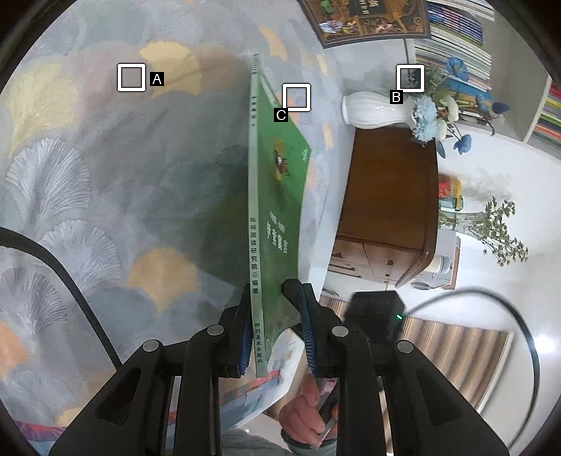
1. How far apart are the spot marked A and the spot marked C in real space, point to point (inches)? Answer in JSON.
{"answer_in": 8.1}
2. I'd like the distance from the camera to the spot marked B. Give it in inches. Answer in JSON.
{"answer_in": 12.6}
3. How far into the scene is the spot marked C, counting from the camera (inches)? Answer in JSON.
{"answer_in": 9.1}
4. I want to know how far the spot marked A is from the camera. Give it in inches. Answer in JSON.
{"answer_in": 3.0}
